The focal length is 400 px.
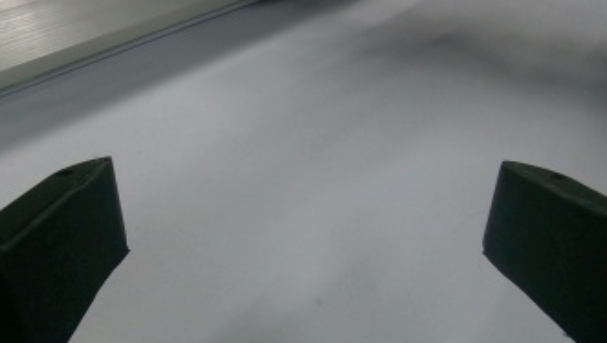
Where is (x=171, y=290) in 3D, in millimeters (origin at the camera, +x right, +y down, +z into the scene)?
(-50, 45, 146)

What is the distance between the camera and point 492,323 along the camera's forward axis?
15.1 cm

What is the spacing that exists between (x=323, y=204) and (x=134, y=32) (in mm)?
167

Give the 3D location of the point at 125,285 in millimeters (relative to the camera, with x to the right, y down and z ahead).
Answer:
(-68, 43, 145)

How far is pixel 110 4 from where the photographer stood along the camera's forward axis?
260 millimetres

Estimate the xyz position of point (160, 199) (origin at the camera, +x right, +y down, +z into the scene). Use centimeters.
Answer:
(-6.4, 1.2, 17.4)

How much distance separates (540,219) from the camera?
8.3 cm

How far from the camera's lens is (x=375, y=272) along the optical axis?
16.1 centimetres

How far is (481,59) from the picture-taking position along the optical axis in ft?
0.932

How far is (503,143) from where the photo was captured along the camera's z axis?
225 mm

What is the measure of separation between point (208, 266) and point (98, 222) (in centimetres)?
7.7

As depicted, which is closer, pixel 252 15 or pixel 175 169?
pixel 175 169

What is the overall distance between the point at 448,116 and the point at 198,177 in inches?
5.75

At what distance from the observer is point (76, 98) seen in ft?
0.706

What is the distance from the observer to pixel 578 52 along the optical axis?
0.304m

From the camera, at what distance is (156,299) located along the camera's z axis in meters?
0.142

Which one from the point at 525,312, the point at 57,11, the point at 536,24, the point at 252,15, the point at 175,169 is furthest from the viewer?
the point at 536,24

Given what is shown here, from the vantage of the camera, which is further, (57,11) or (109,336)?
(57,11)

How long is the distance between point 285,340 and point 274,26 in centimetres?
22.3

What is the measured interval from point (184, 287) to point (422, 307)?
9.1 cm

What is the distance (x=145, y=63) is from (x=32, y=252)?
0.670 feet

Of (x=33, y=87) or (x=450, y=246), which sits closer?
(x=450, y=246)

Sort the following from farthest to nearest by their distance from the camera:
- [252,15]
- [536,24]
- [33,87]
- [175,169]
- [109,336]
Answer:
[536,24] → [252,15] → [33,87] → [175,169] → [109,336]
